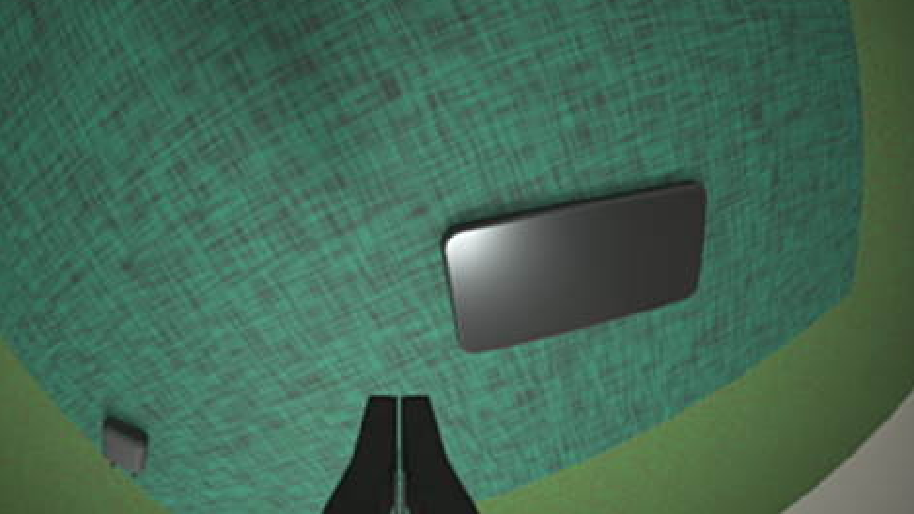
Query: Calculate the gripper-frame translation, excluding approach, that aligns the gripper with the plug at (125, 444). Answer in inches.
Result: left: 7.3 inches and down: 4.3 inches
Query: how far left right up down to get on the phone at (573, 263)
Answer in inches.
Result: right: 3.3 inches and up: 0.6 inches
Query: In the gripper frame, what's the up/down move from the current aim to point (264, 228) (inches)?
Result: up: 1.3 inches
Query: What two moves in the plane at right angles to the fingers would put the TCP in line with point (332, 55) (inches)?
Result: left: 1.0 inches and up: 4.2 inches
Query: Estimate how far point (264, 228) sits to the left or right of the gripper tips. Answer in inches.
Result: left: 2.4 inches
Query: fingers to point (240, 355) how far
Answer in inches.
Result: 5.7 inches
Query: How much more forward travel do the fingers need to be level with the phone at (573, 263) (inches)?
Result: 3.9 inches
